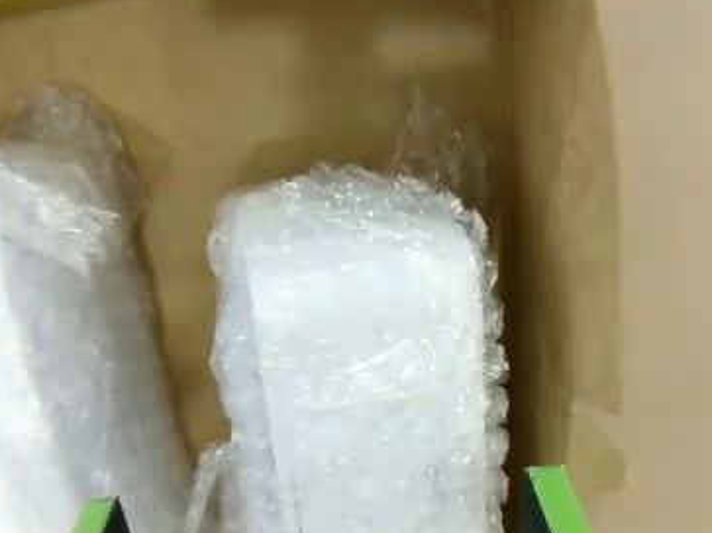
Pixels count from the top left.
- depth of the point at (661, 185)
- 209 mm
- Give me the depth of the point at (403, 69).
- 203 mm
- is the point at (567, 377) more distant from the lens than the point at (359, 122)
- no
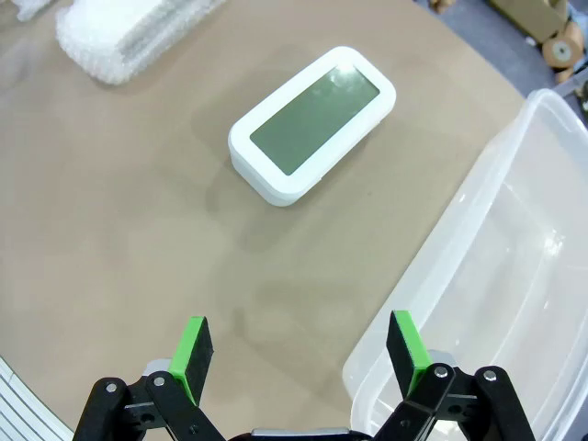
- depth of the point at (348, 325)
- 267 mm
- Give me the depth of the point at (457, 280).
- 286 mm
